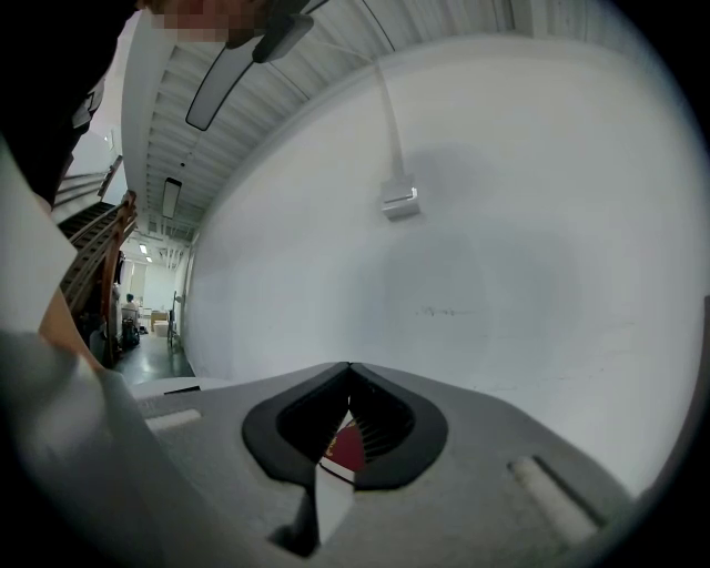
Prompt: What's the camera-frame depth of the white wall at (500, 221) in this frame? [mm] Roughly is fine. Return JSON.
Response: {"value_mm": 256}

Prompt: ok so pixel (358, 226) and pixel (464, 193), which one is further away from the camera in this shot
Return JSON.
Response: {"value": "pixel (358, 226)"}

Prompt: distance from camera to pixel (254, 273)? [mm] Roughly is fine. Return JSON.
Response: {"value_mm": 722}

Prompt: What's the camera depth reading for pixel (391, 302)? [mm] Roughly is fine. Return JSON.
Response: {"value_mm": 363}

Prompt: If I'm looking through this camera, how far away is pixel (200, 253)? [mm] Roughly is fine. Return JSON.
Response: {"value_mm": 1773}

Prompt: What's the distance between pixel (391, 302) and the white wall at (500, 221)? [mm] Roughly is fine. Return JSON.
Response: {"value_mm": 286}

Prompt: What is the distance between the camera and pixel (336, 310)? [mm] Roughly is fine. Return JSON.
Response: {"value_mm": 439}

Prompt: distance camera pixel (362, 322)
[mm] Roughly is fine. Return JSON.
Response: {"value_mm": 393}

